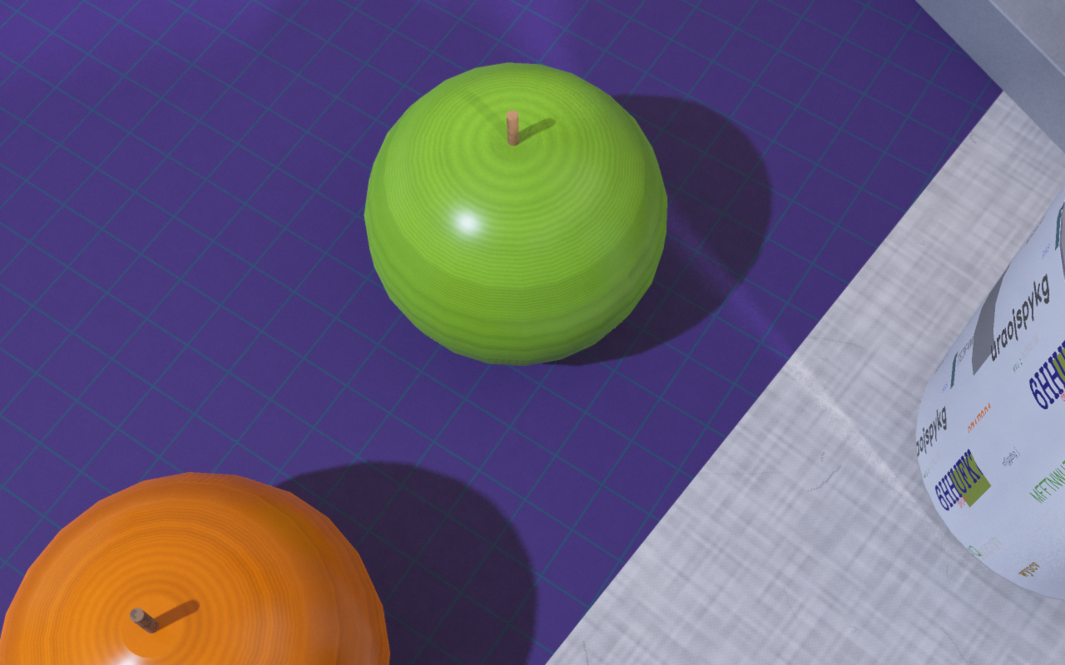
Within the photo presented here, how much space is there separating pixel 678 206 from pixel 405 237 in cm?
9.4

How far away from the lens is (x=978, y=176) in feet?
1.19

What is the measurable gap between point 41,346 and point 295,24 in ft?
0.38

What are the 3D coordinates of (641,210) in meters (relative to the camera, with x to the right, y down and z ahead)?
(0.025, -0.027, 0.300)

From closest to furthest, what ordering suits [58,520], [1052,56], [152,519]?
[152,519] → [58,520] → [1052,56]

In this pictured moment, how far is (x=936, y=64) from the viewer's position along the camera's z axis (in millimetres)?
379

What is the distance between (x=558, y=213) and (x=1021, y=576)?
13.6cm

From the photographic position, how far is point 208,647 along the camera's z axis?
24.3 cm

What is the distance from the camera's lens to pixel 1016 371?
26.0 cm

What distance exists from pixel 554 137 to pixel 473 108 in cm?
2.0

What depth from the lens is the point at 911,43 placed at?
1.252 ft

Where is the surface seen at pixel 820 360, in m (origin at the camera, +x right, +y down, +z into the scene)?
(0.074, 0.007, 0.342)

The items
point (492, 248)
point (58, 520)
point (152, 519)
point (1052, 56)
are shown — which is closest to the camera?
point (152, 519)

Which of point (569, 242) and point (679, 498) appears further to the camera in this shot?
point (679, 498)

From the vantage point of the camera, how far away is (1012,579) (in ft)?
1.02

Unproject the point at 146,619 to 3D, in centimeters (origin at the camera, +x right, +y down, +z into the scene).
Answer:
(-6.8, 5.1, 23.6)

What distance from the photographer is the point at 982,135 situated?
0.37 metres

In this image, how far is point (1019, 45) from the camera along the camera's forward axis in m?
0.36

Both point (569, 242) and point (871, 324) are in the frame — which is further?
point (871, 324)

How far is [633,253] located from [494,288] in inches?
1.31

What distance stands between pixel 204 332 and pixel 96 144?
68 millimetres

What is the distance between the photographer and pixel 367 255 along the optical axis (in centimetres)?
35.5

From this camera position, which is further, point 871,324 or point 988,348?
point 871,324
